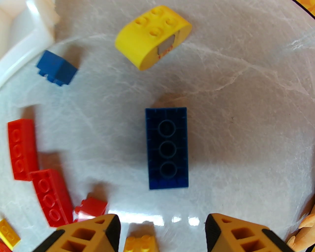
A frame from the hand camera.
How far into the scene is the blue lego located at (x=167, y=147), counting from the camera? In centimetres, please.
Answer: 13.0
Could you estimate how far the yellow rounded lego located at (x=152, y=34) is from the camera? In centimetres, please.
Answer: 10.7
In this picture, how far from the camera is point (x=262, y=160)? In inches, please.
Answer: 6.1
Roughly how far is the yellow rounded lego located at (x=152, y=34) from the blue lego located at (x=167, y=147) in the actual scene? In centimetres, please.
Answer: 8.9
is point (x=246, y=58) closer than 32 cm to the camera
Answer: Yes
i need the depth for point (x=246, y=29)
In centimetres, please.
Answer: 15.0
